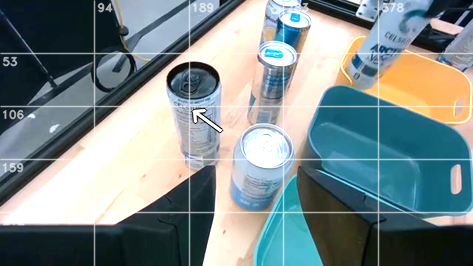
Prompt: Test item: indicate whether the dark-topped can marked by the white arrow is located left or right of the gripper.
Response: Left.

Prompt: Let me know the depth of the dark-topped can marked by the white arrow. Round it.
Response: 10 inches.

